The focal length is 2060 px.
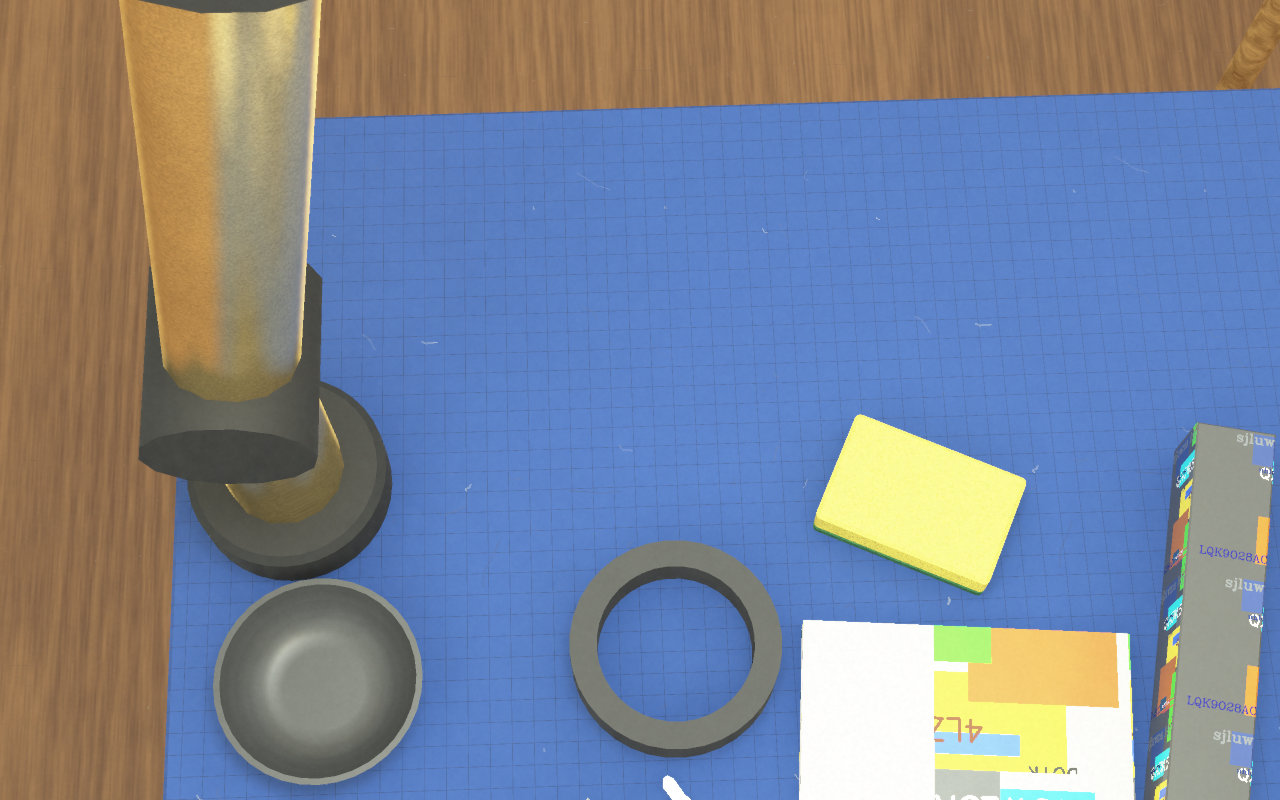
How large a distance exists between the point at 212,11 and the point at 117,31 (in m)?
1.710

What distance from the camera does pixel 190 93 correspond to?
58.7cm

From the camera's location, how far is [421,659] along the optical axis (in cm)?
101.0

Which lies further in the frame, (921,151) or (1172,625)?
(921,151)

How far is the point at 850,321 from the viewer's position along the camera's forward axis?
1.070m

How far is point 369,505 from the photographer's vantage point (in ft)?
3.283

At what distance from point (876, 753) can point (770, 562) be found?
10.9 cm

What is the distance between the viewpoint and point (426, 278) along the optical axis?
3.534 ft

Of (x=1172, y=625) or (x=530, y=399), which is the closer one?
(x=1172, y=625)

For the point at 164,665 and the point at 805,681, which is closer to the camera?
the point at 805,681

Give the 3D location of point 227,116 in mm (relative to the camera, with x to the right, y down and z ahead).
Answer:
(-120, -82, 599)

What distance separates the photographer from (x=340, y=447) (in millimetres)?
1009

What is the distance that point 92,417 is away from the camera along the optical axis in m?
2.007

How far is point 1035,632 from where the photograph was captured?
3.295ft

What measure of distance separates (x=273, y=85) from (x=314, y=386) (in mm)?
288

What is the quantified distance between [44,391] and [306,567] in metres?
1.103

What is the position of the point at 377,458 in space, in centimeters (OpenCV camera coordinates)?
(-12.8, 2.9, 100.8)

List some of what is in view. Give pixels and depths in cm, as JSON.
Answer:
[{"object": "sponge", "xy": [919, 504], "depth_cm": 101.1}]
